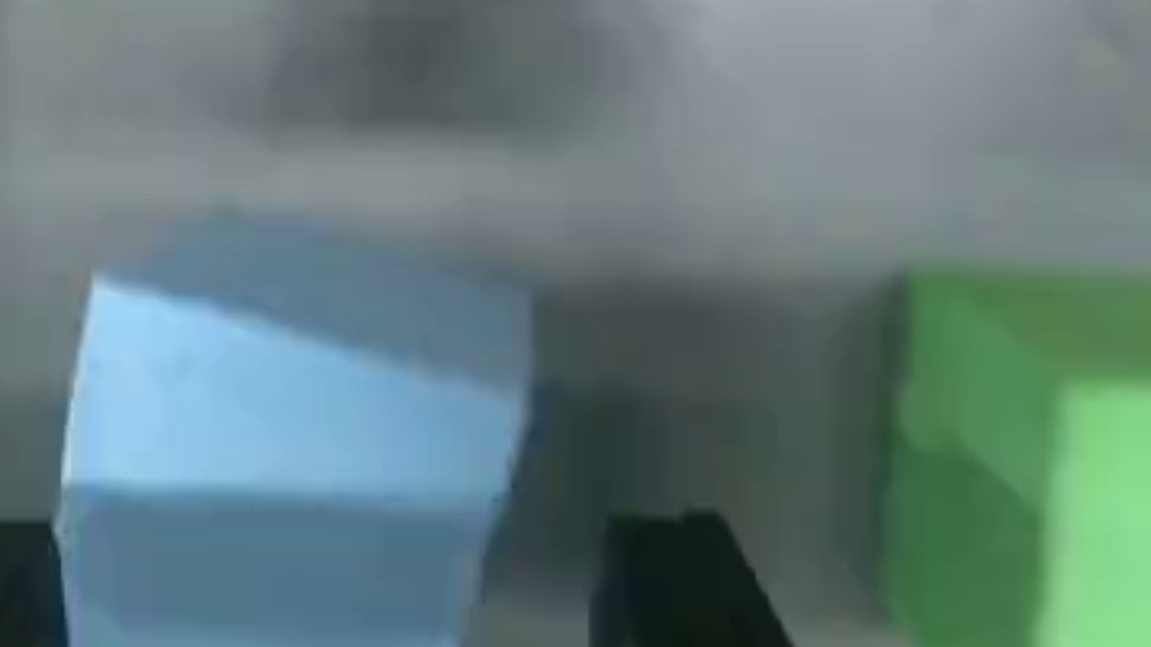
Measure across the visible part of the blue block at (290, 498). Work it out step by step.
Physical size ≈ 5.6 cm
Opposite edges: (68, 439), (485, 550)
Size in the image = √((485 − 68)² + (550 − 439)²) = 432 px
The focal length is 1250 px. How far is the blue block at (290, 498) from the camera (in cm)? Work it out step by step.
Distance from the camera = focal length × physical size / size in the image = 1250 × 5.6 / 432 = 16.2 cm
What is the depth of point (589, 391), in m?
0.226
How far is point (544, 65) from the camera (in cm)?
21.8
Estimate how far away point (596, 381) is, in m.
0.226
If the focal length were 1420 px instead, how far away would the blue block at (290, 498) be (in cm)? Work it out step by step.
Distance from the camera = focal length × physical size / size in the image = 1420 × 5.6 / 432 = 18.4 cm
